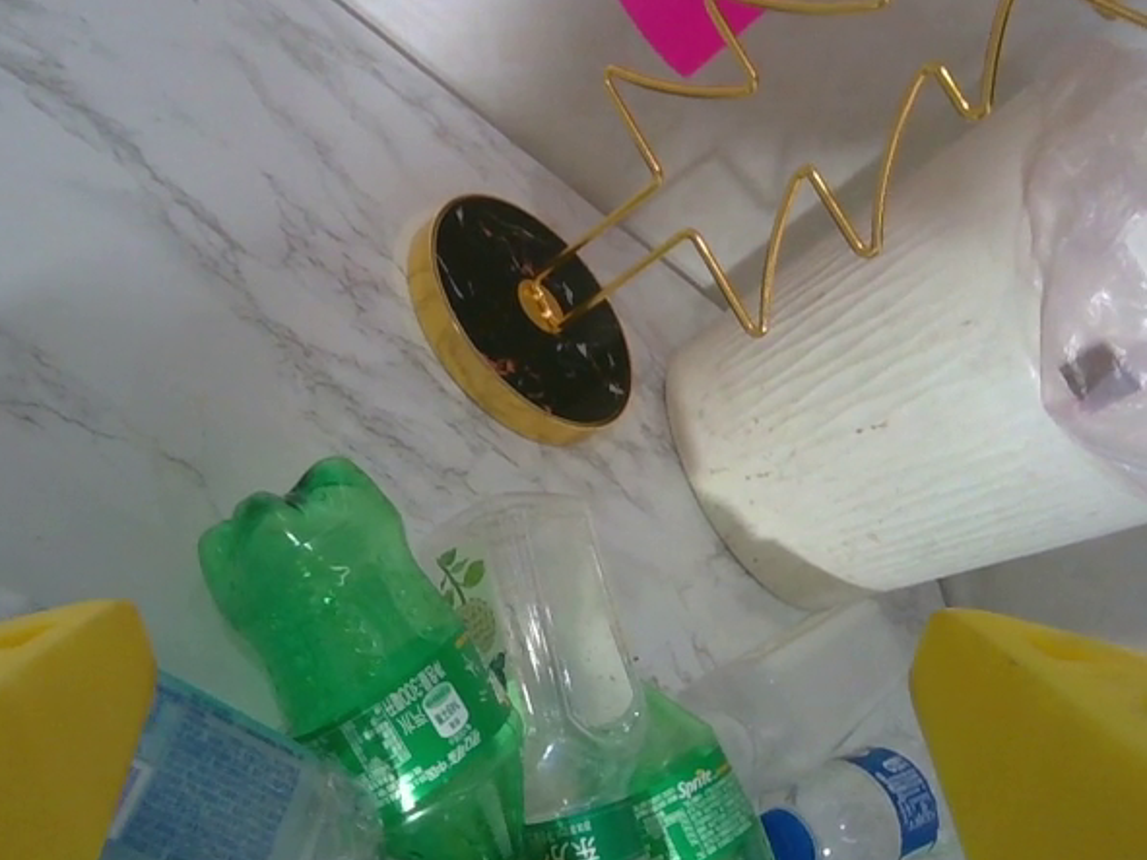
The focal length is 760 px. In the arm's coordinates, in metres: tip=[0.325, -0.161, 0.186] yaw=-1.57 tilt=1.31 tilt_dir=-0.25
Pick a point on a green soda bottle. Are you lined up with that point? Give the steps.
Green soda bottle: pixel (381, 682)
Where the gripper would land if lowered straight down: (158, 797)
Offset right in the image ≈ 0.053 m
Offset up in the image ≈ 0.040 m
Image right, in the arm's axes = (cos(yaw), sin(yaw)) = (cos(-1.57), sin(-1.57)) = (0.001, -1.000)
Image up, in the arm's axes = (-sin(yaw), cos(yaw)) = (1.000, 0.001)
Move = offset right × image right + offset up × image up = 0.053 × (0.001, -1.000) + 0.040 × (1.000, 0.001) = (0.040, -0.053) m
New position = tip + move = (0.325, -0.161) + (0.040, -0.053) = (0.365, -0.214) m
Distance to move = √(0.040² + (-0.053)²) = 0.066 m
Lined up (within 0.02 m)? 0.066 ≥ 0.02, so no
